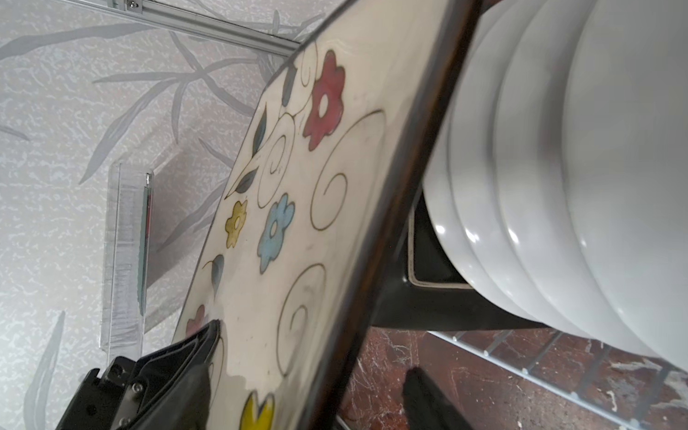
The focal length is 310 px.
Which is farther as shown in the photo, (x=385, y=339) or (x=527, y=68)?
(x=385, y=339)

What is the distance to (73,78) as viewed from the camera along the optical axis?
1.733 ft

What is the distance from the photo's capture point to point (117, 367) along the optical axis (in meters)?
0.188

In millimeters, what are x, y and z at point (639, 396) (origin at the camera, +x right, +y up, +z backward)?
(220, -127, -273)

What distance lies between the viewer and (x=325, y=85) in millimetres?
136

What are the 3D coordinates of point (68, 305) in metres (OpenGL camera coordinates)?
(-0.544, -0.167, -0.554)

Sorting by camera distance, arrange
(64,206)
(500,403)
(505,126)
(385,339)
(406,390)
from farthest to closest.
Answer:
(64,206), (385,339), (500,403), (505,126), (406,390)

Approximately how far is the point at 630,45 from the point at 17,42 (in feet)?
2.661

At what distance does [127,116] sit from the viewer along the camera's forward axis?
0.585m

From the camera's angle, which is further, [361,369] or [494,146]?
[361,369]

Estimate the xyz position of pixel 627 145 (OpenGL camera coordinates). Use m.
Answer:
(0.105, 0.025, -0.132)

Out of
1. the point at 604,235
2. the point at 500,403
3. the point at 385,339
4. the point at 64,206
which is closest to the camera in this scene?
the point at 604,235

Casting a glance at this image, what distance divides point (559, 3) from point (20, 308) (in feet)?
2.712

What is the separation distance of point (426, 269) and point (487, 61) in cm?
11.4

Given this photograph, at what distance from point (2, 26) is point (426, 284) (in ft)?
2.586

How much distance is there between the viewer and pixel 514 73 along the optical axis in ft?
0.520

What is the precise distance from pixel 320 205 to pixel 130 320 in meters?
0.628

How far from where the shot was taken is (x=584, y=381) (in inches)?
11.79

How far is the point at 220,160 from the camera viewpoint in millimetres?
702

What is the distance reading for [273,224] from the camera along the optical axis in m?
0.134

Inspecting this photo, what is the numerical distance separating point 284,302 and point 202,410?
0.035 m

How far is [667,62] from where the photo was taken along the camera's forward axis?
0.130 m

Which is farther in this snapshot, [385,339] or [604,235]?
[385,339]
